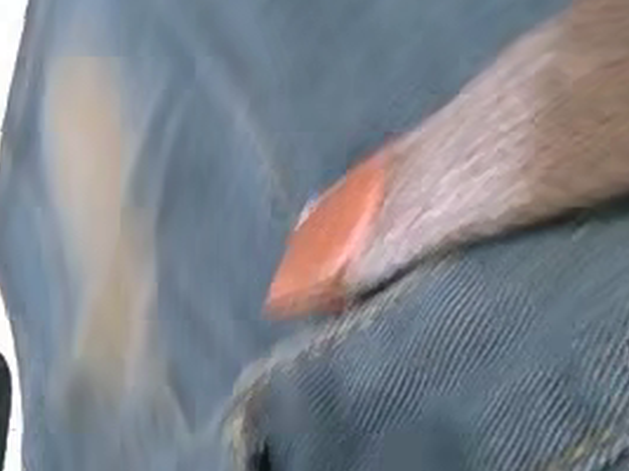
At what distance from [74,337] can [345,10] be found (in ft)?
0.671

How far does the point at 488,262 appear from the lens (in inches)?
5.40

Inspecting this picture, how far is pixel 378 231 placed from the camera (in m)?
0.161

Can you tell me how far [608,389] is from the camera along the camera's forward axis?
115 millimetres

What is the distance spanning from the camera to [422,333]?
0.482ft

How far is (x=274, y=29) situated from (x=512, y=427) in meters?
0.119

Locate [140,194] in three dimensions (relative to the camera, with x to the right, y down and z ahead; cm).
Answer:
(-5.5, -1.3, 29.1)

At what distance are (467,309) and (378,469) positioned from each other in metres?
0.035

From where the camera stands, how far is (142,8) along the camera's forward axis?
11.89 inches

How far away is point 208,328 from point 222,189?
0.117ft

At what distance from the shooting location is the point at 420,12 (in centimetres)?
16.9

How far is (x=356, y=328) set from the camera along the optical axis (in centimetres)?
16.2

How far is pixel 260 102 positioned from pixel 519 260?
0.336 feet

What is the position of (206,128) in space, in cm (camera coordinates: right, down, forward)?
(-2.9, -2.8, 24.6)

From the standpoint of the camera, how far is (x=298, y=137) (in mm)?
202

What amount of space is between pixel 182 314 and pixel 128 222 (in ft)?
0.192

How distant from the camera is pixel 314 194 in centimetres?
19.3

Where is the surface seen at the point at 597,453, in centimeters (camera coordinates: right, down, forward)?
(3.6, 2.8, 11.7)
